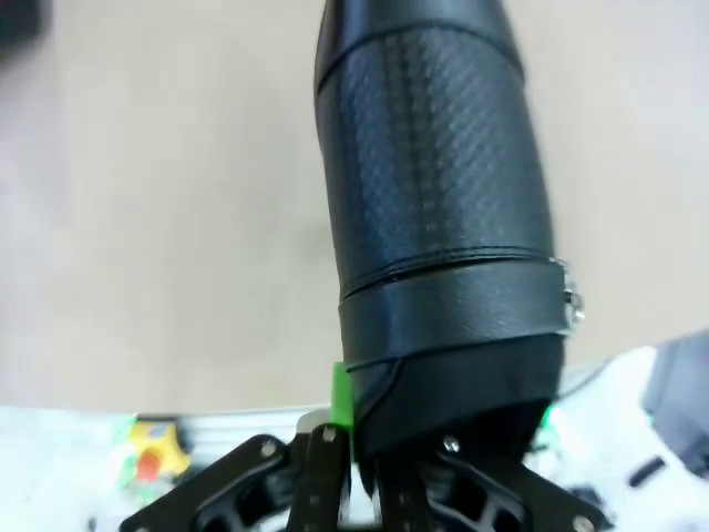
true distance the surface at <215, 491> to the surface at <299, 192>: 9.0 in
farther item, the surface at <250, 124> vs the surface at <503, 306>: The surface at <250, 124>
Euclidean distance the surface at <134, 453> to the surface at <596, 229>: 25.7 in
the surface at <392, 100> ↔ the surface at <250, 124> distance: 7.6 in
the surface at <134, 453> depth (from camera): 19.8 in
